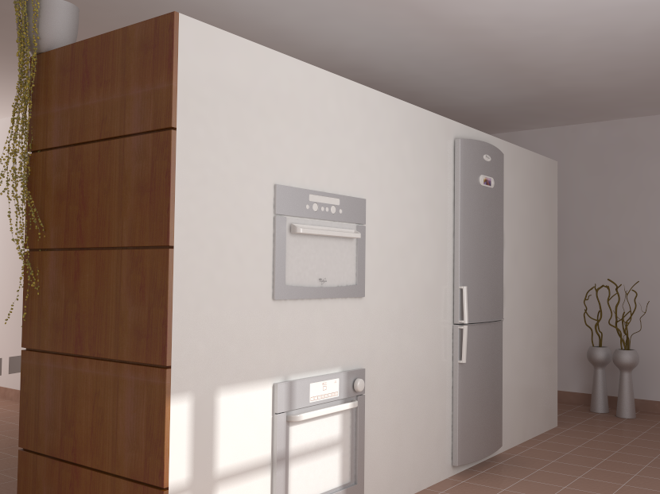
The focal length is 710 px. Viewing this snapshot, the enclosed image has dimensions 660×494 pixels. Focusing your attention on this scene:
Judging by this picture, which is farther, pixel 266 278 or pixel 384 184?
pixel 384 184

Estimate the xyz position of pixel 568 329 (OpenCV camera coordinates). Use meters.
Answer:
(2.13, 0.74, 6.24)

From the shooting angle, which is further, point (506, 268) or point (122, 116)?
point (506, 268)

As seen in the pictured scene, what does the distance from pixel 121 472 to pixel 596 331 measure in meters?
4.42

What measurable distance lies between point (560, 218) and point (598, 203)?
363 mm

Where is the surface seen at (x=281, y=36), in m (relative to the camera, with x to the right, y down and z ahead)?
(-0.28, -1.22, 4.12)

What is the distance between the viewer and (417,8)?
11.9ft

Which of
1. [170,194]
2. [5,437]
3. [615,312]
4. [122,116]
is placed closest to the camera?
[170,194]

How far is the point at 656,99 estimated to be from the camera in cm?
535

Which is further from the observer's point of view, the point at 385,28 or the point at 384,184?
the point at 385,28

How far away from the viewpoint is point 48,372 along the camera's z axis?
278 centimetres

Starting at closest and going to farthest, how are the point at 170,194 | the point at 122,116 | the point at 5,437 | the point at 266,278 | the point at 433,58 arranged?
the point at 170,194, the point at 122,116, the point at 266,278, the point at 433,58, the point at 5,437

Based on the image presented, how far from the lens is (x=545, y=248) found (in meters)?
5.07

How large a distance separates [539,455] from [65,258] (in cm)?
310

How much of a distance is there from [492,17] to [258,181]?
181cm

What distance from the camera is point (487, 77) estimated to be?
4.85 meters

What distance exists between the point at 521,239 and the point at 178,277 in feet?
9.67

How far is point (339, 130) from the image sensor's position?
3127mm

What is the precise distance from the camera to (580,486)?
3713 millimetres

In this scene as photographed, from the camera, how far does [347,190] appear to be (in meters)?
3.17

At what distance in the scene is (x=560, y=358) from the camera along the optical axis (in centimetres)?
628

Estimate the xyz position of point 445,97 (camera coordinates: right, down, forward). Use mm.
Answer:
(894, -1157, 5415)

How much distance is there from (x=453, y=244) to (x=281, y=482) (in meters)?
1.76
